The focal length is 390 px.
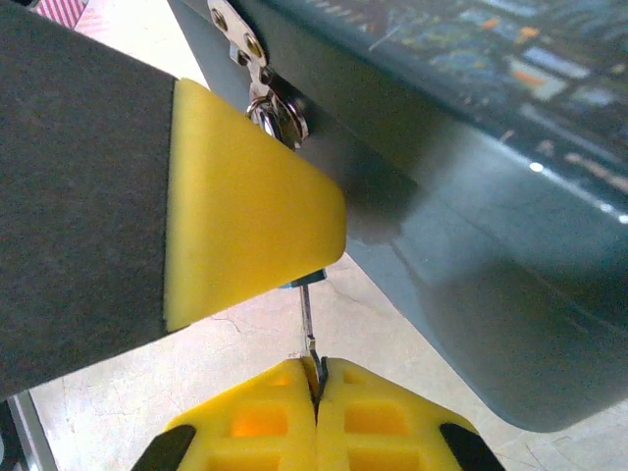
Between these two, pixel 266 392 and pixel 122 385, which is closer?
pixel 266 392

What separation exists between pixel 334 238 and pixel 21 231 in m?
0.050

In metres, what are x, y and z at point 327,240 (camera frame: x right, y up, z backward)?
(0.003, -0.001, -0.074)

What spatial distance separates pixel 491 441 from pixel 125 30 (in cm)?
46.4

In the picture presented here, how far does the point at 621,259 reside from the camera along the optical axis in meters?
0.034

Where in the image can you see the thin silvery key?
[307, 318]

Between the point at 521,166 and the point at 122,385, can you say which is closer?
the point at 521,166

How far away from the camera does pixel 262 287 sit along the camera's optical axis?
60 millimetres

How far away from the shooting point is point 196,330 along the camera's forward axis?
219 millimetres

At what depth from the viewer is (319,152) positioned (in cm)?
10.0

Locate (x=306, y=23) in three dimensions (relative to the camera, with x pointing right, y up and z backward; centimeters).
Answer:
(0.0, 3.3, -6.0)

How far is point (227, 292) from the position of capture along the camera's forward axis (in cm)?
5.5

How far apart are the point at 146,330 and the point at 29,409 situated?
1.069 feet

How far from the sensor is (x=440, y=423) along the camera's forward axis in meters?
0.064

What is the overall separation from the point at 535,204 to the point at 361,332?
0.438 ft

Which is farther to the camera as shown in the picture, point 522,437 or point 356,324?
point 356,324

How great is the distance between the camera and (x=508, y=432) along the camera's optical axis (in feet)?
0.418

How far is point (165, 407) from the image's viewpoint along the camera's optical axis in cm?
21.5
